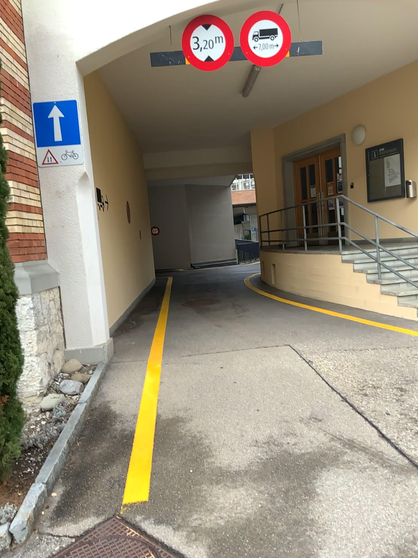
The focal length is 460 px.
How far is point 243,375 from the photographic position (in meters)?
4.67

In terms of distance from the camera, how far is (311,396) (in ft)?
13.1

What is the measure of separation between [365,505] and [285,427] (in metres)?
1.04

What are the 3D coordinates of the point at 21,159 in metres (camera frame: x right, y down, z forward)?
(-1.82, -1.11, 4.52)

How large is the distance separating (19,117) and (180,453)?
3357mm

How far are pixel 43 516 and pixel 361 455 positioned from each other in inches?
78.0

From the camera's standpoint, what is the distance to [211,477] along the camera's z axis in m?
2.92

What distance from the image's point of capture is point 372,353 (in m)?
4.93

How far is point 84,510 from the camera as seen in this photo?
271cm

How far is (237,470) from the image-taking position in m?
2.97

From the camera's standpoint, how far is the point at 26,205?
461cm

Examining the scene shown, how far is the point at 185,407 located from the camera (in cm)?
401

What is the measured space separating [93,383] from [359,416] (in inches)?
99.2

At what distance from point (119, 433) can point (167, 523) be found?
4.00 feet

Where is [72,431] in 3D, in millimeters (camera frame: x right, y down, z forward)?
(-1069, 1244, 3635)

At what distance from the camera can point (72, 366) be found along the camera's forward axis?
16.3 ft

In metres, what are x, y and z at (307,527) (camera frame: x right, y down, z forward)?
(0.51, 1.30, 2.38)
